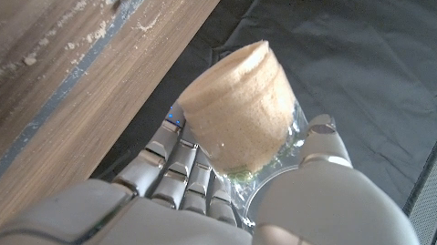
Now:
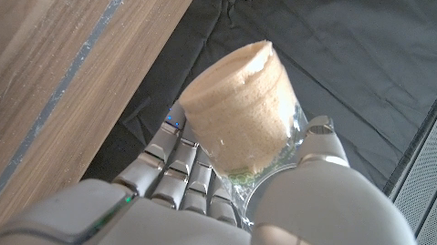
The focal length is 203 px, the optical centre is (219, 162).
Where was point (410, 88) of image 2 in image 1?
[404, 143]
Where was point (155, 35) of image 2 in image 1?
[137, 92]
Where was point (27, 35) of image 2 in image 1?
out of view
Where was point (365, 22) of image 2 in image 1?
[356, 78]
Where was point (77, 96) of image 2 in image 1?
[23, 176]
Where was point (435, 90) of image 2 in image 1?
[428, 145]
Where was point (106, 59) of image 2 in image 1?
[67, 130]
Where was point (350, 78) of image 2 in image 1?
[344, 133]
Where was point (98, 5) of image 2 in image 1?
[48, 83]
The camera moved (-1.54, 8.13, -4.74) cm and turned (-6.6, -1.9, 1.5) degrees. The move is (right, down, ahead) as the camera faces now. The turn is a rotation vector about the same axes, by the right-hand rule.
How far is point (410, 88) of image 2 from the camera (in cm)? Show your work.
Same point in image 1: (404, 143)
Lens distortion: small, but non-square pixels can throw off triangulation
Depth ≈ 68.4 cm
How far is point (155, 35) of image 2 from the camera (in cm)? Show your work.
Same point in image 1: (137, 92)
Lens distortion: small, but non-square pixels can throw off triangulation
Depth ≈ 43.0 cm
